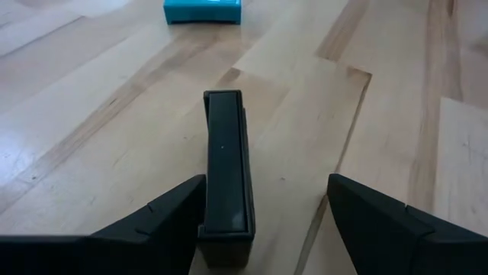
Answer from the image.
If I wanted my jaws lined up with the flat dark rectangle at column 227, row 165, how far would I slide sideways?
0.7 inches to the left to line up with the flat dark rectangle at column 227, row 165.
